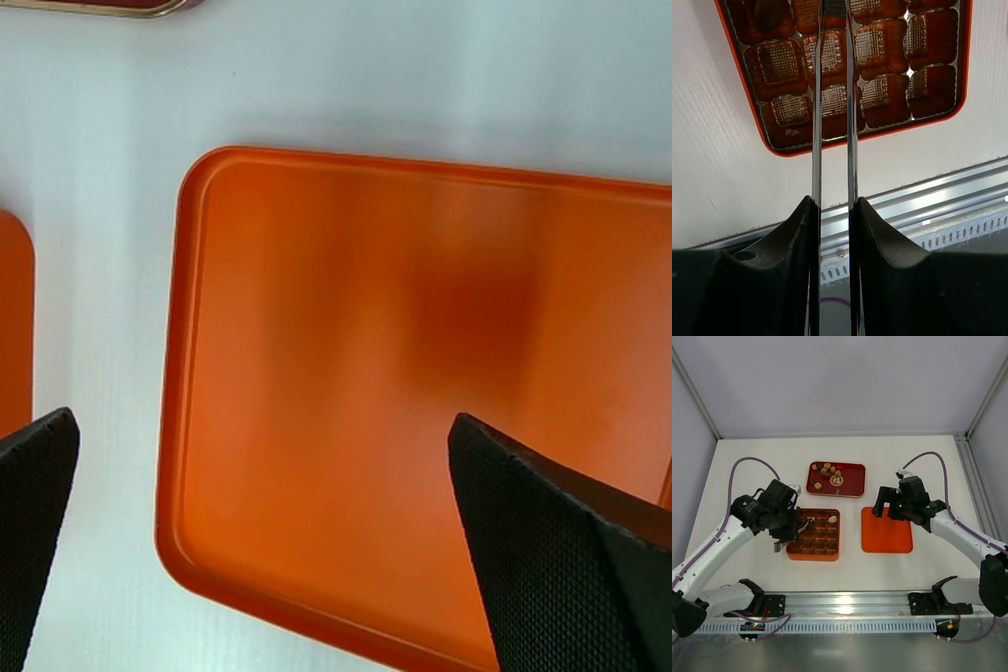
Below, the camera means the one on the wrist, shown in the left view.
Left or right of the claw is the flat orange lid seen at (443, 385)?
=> For the flat orange lid seen at (443, 385), it's right.
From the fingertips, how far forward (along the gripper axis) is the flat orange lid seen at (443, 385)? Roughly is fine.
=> 48mm.
